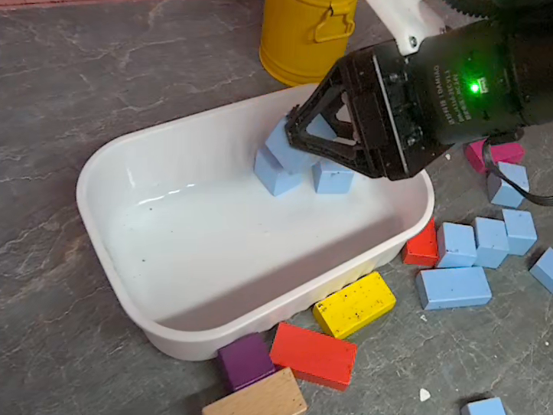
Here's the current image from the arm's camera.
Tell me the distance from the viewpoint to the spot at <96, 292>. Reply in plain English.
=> Estimated at 16 inches.
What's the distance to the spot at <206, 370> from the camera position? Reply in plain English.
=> Around 15 inches.
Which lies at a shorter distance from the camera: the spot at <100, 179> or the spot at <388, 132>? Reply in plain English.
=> I'd say the spot at <388, 132>.
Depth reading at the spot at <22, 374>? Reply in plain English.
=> I'd estimate 15 inches.
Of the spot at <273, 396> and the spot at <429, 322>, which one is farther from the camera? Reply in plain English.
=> The spot at <429, 322> is the more distant one.
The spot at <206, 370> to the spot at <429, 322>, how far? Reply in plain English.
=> Roughly 7 inches.
